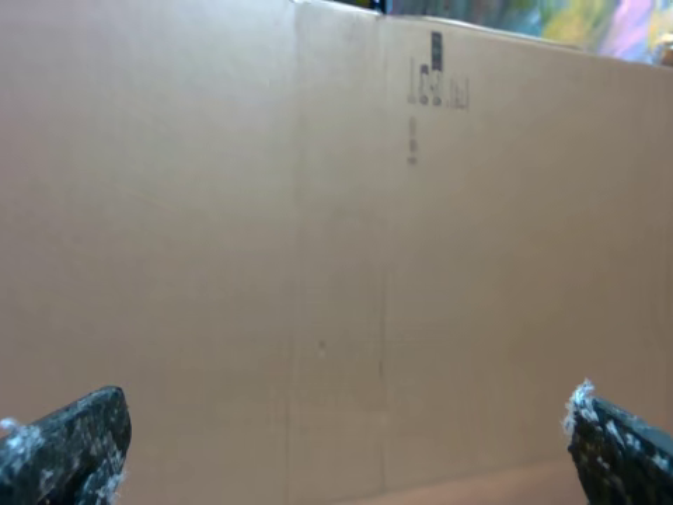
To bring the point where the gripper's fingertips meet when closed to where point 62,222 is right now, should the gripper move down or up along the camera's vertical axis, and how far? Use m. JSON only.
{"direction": "up", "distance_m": 0.071}

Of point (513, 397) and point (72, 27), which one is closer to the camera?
point (72, 27)

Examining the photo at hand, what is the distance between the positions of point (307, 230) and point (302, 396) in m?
0.239

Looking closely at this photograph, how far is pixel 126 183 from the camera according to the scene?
60.2 centimetres

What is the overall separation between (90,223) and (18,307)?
12.8 cm

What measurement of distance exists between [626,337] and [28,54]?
106.4 cm

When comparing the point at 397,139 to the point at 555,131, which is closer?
the point at 397,139

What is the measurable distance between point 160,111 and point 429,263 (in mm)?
451

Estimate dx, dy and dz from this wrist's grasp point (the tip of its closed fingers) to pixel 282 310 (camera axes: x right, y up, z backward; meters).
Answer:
(-0.080, -0.049, -0.561)

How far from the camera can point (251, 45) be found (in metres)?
0.658

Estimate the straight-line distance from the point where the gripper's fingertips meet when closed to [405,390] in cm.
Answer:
64.9

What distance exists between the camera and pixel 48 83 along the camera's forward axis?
57.9 centimetres

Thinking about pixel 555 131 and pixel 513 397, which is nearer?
pixel 513 397

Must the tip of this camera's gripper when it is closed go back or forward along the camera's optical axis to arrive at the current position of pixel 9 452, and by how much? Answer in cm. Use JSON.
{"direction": "back", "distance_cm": 2.8}

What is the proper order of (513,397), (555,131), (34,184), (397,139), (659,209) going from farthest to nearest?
(659,209)
(555,131)
(513,397)
(397,139)
(34,184)

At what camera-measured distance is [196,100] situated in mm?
632

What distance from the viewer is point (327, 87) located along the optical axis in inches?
27.17

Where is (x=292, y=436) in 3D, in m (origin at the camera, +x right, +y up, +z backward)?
(-0.062, -0.263, -0.652)

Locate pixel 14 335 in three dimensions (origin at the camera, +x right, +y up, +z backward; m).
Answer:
(-0.384, -0.100, -0.558)

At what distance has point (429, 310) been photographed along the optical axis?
2.389ft

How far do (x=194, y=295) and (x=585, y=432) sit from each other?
1.917 ft

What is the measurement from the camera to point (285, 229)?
2.173ft

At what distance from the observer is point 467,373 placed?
2.440 ft

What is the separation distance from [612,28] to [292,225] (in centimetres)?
100.8

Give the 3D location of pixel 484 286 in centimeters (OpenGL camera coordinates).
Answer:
(25.1, -5.8, -76.0)

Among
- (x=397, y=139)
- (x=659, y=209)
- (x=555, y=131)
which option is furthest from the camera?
(x=659, y=209)

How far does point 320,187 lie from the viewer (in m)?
0.681
